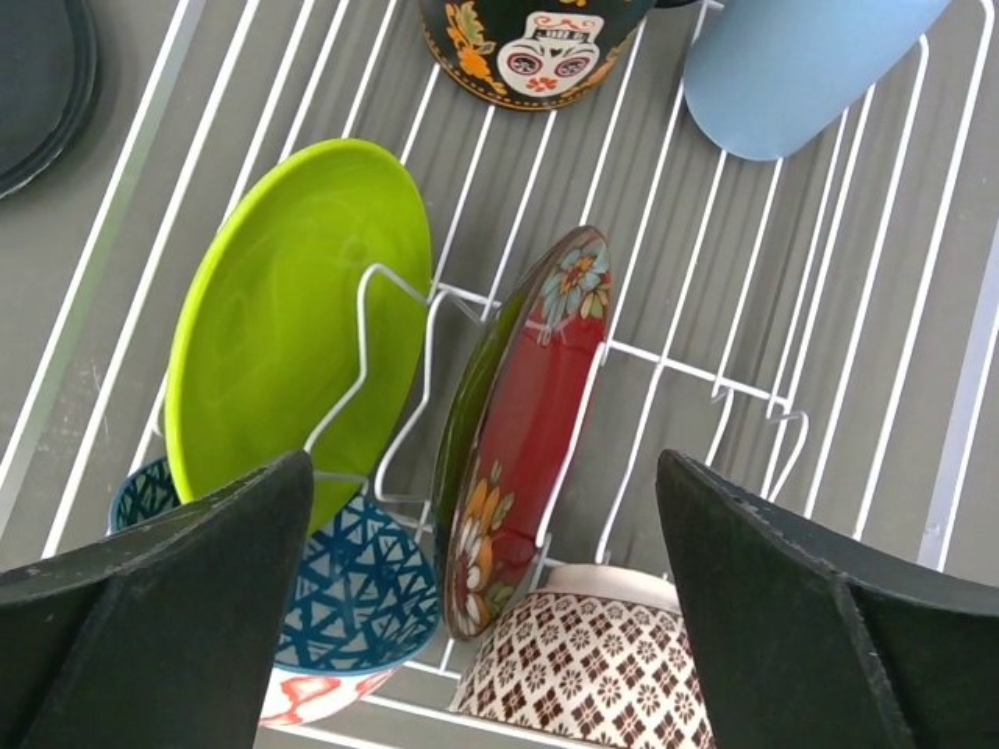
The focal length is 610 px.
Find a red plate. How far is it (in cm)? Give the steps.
Position in the image: (531, 422)
Edges: (459, 639), (592, 228)
Span in pixels = sqrt((592 - 459)^2 + (639 - 228)^2) = 432 px
Physical span: about 15.3 cm
Distance from the camera = focal length * physical span / span in pixels = 610 * 15.3 / 432 = 21.6 cm
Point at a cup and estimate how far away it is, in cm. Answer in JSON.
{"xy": [796, 63], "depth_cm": 26.6}
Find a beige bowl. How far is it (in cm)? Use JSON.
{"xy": [586, 671], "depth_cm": 20.1}
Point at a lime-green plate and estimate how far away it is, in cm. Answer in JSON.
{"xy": [281, 312], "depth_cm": 19.7}
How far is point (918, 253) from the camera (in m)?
0.353
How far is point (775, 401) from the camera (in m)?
0.332
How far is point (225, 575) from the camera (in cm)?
9.9
